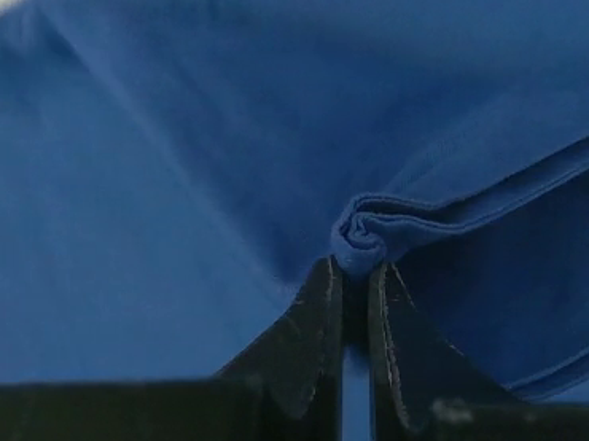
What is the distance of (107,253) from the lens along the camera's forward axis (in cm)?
37.2

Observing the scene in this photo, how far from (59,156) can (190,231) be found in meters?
0.099

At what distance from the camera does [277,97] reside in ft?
1.025

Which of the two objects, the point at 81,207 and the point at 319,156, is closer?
the point at 319,156

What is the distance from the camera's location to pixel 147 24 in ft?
1.110

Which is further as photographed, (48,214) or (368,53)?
(48,214)

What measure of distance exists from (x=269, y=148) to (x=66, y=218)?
0.480ft

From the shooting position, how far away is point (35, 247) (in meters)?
0.394

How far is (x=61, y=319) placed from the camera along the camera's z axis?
0.387 metres

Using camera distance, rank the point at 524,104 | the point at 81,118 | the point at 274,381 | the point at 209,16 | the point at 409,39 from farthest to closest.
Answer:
1. the point at 81,118
2. the point at 209,16
3. the point at 409,39
4. the point at 524,104
5. the point at 274,381

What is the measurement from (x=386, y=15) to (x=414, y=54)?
2.4 cm

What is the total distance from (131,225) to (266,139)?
10.4cm

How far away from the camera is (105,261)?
372 millimetres

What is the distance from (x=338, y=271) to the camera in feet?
0.445

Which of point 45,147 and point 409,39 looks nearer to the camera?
point 409,39

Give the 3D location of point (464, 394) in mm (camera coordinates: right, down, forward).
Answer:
(9, 9, 33)

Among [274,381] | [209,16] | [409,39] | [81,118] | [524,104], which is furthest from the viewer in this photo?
[81,118]

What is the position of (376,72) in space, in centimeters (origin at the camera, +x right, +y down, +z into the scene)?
(3.9, -7.0, 29.3)

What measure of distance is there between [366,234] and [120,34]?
246mm

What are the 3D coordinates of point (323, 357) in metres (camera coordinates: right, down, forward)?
(0.004, 0.019, 0.090)

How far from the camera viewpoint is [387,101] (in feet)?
0.951

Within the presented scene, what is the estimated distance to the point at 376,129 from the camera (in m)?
0.290

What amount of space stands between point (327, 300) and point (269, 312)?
0.216 meters
